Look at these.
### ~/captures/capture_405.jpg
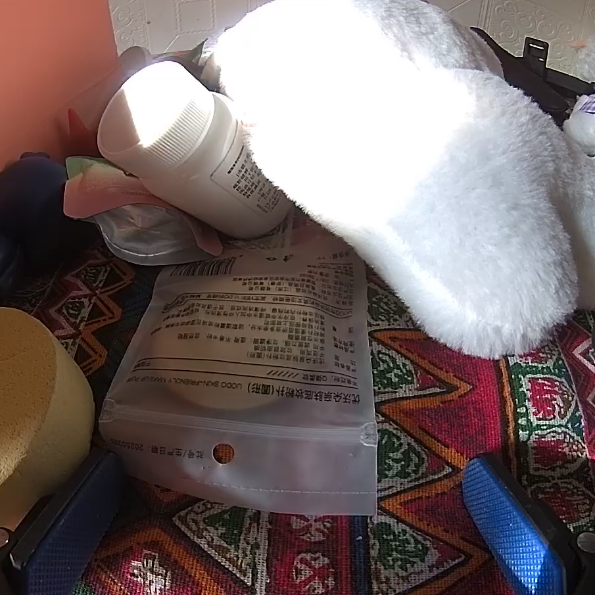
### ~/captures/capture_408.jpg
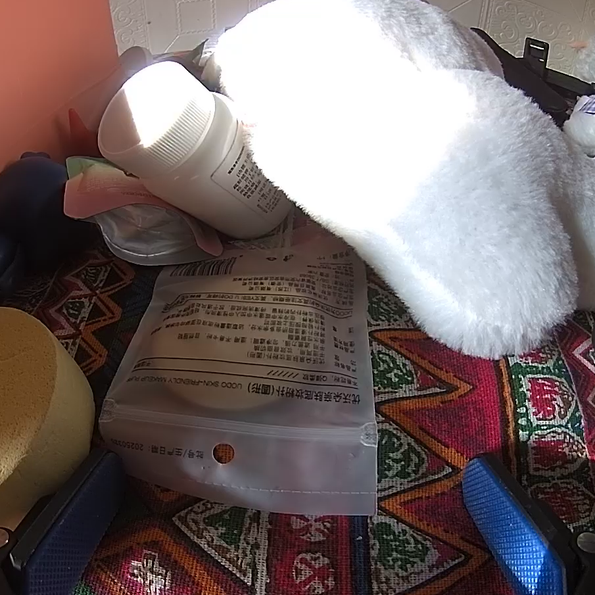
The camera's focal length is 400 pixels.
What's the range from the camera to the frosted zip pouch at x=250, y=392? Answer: 10.8 centimetres.
